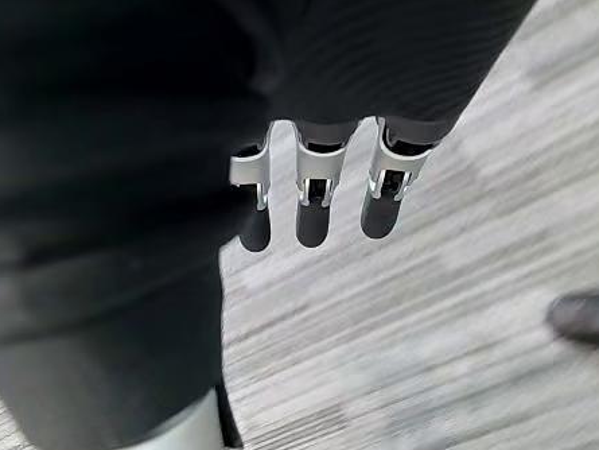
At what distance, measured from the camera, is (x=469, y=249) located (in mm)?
544

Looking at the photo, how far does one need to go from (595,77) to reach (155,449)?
0.65 m

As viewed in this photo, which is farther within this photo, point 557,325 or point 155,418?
point 557,325

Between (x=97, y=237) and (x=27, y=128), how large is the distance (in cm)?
1.5

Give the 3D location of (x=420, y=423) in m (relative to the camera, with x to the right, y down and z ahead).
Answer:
(0.160, 0.263, 0.517)

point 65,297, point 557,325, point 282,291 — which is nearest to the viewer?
point 65,297

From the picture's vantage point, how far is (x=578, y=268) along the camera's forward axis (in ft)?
1.64

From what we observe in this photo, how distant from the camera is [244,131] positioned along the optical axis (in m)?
0.06

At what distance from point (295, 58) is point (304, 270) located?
55.2 cm

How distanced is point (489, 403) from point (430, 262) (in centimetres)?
19.3

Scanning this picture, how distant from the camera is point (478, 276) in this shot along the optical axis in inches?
21.01

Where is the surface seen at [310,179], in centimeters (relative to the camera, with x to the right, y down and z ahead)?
(0.4, -1.7, 16.2)

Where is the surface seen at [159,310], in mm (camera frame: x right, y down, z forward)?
(-21, 13, 59)

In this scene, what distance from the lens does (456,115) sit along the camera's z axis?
109mm

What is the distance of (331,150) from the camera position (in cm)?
14.5

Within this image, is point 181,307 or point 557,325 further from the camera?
point 557,325

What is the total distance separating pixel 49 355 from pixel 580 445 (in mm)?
593

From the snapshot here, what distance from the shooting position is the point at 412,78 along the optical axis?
0.08 metres

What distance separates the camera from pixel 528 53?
0.57 m

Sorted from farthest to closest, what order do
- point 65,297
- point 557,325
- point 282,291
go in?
1. point 282,291
2. point 557,325
3. point 65,297

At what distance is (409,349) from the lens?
54.1 centimetres

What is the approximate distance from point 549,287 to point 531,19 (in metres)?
0.35

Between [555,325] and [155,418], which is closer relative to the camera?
[155,418]
